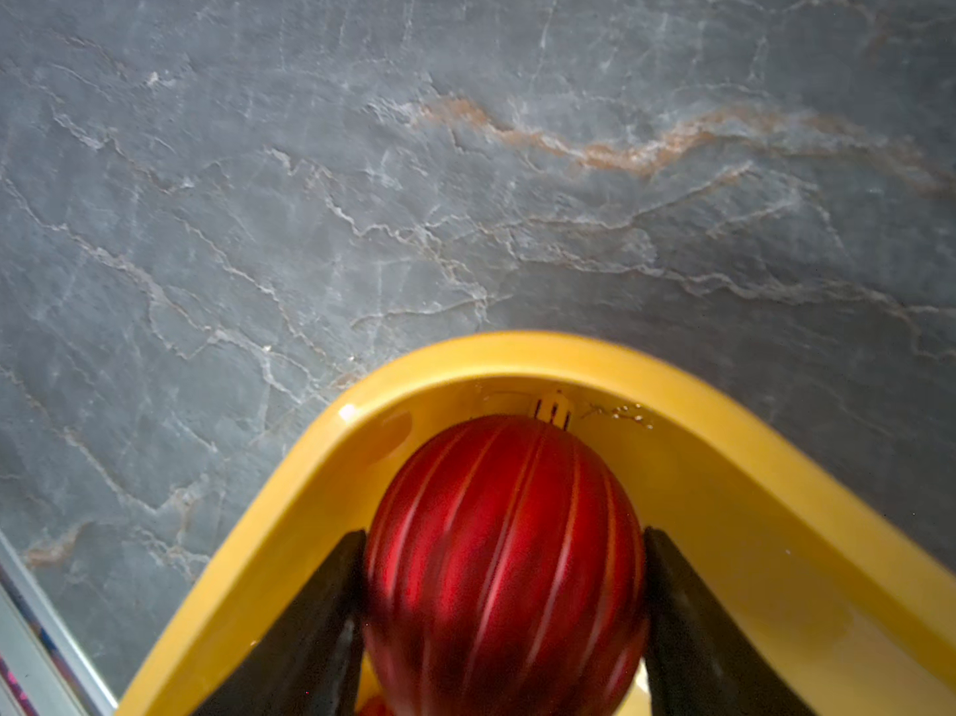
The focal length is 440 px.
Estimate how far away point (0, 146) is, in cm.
19.9
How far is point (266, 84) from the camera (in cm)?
15.8
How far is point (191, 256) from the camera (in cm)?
16.6
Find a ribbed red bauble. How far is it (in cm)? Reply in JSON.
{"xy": [505, 561], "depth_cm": 6.6}
